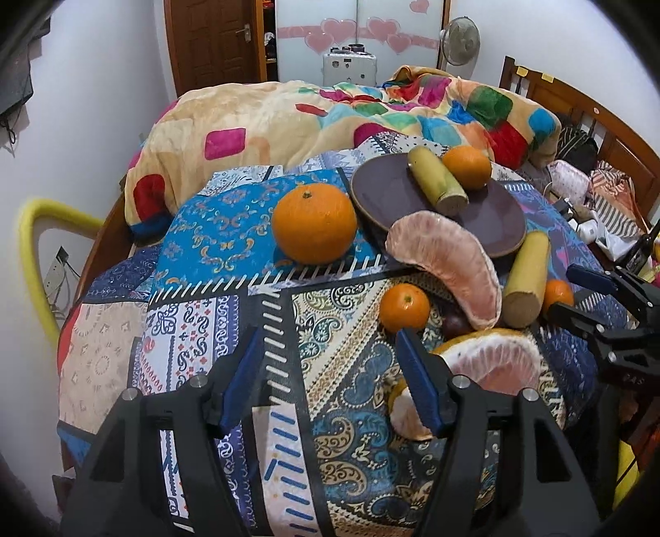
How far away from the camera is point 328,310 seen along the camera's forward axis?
174 millimetres

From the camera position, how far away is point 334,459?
0.108 metres

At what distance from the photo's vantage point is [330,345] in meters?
0.157

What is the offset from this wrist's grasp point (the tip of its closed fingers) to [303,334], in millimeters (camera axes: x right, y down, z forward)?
(-18, 10, 32)

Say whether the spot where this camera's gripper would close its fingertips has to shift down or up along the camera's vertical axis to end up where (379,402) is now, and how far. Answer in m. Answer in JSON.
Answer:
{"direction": "down", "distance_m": 0.044}

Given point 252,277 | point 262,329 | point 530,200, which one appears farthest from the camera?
point 530,200

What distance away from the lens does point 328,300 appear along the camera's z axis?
0.588 feet

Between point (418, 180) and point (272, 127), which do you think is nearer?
point (418, 180)

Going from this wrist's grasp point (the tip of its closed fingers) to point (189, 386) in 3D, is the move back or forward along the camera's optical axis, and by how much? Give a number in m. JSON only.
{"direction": "back", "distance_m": 0.064}

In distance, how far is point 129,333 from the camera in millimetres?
246

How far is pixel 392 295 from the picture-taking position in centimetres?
15.3

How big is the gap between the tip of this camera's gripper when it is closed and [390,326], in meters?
0.042

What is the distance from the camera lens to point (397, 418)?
0.113 m

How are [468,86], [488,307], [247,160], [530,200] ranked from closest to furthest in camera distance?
[488,307], [530,200], [247,160], [468,86]

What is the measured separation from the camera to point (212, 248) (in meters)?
0.218

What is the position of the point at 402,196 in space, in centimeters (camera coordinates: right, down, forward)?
(7.5, -7.4, 25.4)

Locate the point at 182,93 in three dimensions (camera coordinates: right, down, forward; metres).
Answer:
(-1.468, -1.702, 1.753)

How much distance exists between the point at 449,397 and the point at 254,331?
0.082 meters

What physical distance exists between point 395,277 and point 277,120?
0.458 metres

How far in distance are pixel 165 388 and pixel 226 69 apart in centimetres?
263.6

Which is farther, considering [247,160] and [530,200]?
[247,160]

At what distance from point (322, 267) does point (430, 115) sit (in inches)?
24.76

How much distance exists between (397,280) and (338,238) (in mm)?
56

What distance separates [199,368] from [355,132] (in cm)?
45.0

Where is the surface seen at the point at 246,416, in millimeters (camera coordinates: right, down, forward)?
(-50, 88, 124)

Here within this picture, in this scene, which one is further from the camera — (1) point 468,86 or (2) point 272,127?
(1) point 468,86

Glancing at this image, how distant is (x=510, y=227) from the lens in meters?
0.210
